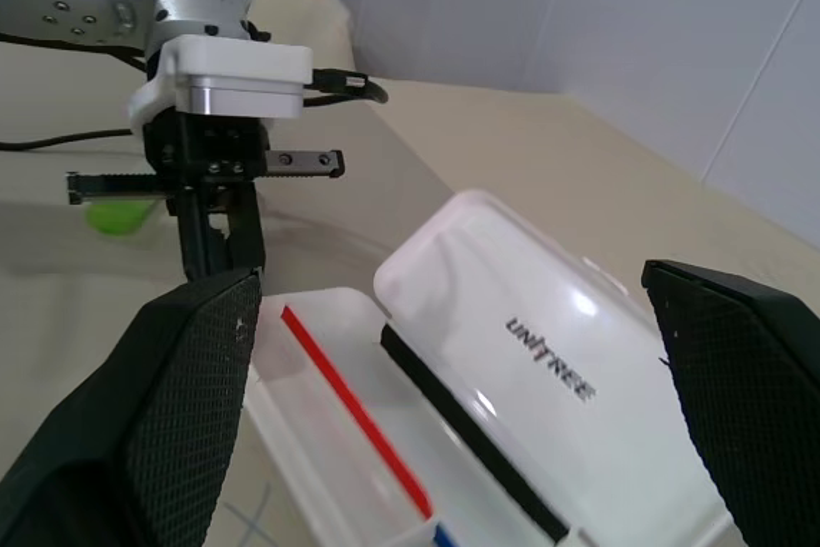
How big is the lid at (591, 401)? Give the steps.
Real size ≈ 18.8 cm
Opposite edges: (431, 221), (712, 538)
Apparent size = sqrt((712 - 431)^2 + (538 - 221)^2) = 424 px
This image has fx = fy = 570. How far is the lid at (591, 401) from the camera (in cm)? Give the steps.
Depth = focal length * real size / apparent size = 570 * 18.8 / 424 = 25.3 cm
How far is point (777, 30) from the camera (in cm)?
61.8
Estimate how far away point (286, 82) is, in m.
0.21
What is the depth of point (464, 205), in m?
0.31
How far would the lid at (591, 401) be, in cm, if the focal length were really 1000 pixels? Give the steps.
Depth = focal length * real size / apparent size = 1000 * 18.8 / 424 = 44.3 cm
